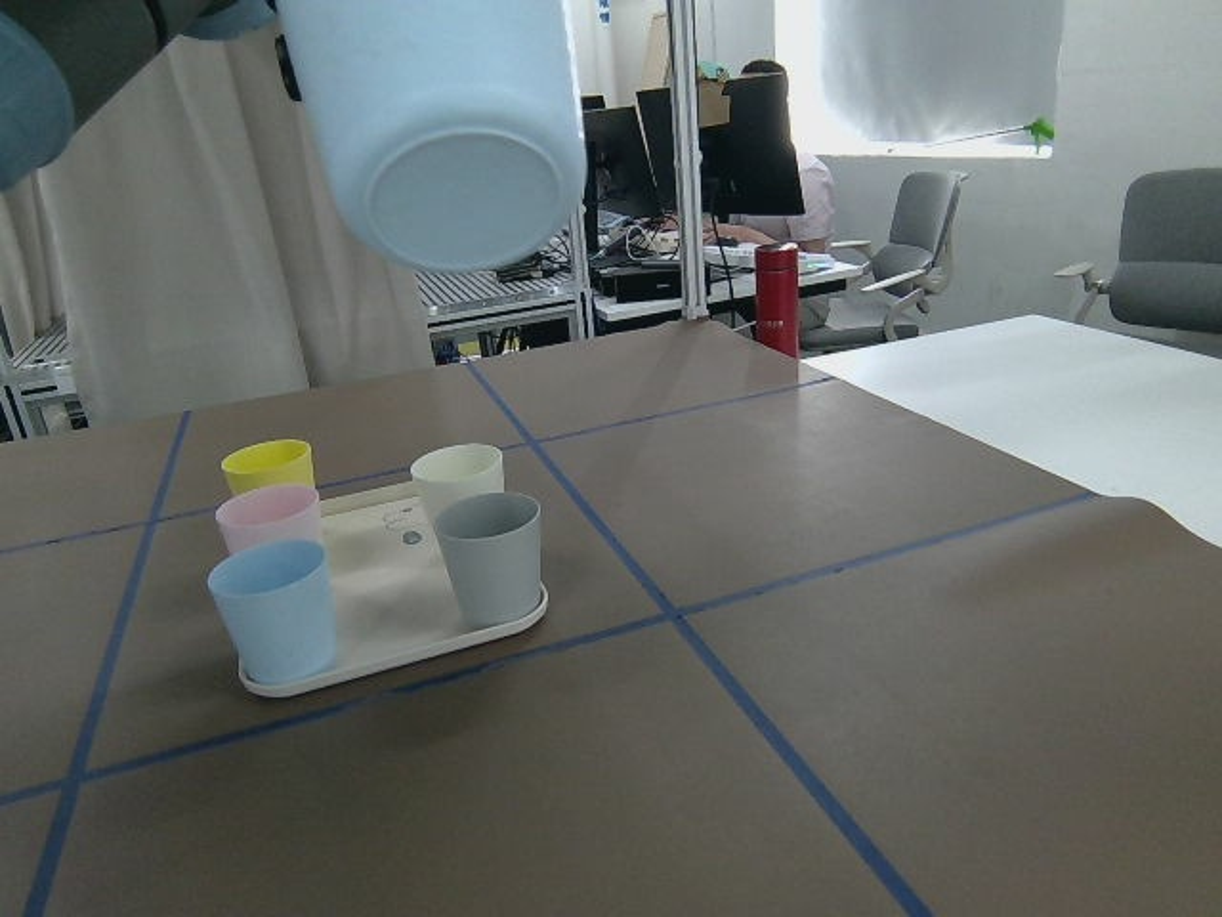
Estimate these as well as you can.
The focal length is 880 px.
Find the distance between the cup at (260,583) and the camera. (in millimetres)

616 millimetres

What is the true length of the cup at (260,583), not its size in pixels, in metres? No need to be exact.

0.10 metres

